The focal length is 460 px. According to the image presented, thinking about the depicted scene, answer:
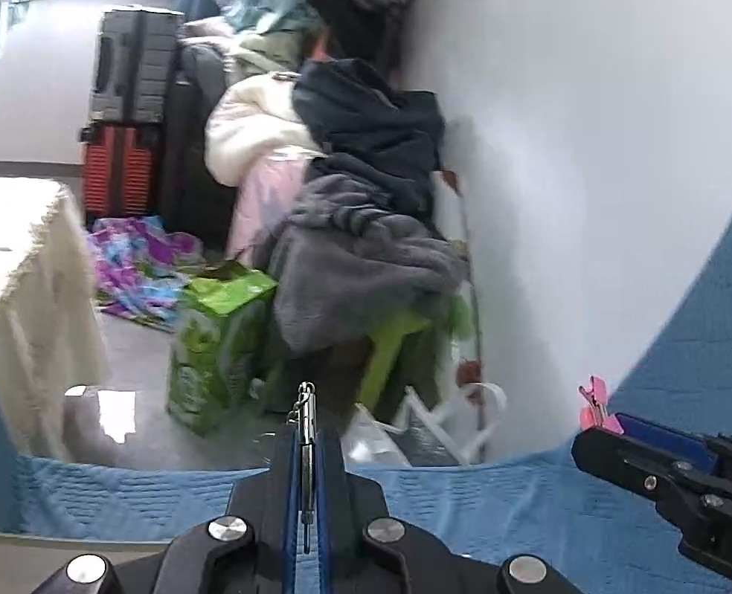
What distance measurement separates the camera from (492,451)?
917 mm

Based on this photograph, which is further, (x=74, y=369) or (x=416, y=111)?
(x=416, y=111)

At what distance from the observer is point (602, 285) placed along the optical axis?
717mm

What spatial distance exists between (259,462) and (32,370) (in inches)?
23.50

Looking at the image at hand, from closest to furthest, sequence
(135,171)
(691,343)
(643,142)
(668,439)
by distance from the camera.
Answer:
(668,439) → (691,343) → (643,142) → (135,171)

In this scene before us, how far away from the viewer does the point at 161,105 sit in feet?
4.271

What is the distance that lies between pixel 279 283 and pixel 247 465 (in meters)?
0.410

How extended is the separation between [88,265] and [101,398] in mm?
412

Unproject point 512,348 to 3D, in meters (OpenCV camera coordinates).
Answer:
(0.302, 0.102, 0.909)

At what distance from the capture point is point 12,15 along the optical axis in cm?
102.8

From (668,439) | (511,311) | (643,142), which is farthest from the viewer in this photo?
(511,311)

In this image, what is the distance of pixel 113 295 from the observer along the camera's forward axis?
1187 millimetres

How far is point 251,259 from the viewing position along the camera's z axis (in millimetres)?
999

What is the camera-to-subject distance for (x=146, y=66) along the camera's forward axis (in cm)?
121.1

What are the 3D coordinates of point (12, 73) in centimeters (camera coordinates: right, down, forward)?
(-156.0, -107.1, 144.5)

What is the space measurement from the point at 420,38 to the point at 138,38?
2.964ft

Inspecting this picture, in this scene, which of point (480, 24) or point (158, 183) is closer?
point (480, 24)

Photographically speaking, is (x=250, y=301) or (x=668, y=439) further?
(x=250, y=301)

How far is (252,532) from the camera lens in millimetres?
73

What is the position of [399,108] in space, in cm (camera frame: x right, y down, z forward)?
(9.4, -47.1, 108.6)

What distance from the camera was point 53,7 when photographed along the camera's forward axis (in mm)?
1349

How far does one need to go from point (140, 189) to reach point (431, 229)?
1056mm

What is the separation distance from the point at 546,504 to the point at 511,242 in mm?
552
